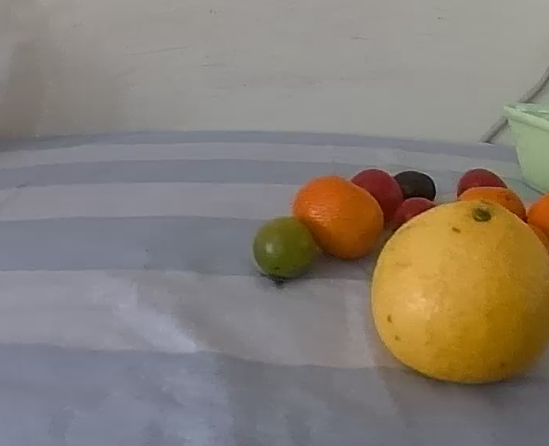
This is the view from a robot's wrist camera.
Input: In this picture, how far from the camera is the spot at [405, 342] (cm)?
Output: 18.2 centimeters.
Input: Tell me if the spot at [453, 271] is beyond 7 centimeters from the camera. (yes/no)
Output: Yes.
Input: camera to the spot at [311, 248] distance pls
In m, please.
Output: 0.249 meters.
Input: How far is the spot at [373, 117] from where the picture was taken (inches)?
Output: 21.2 inches.
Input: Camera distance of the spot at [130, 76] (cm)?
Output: 52.8 centimeters.
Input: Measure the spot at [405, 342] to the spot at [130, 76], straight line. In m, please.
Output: 0.425 meters.
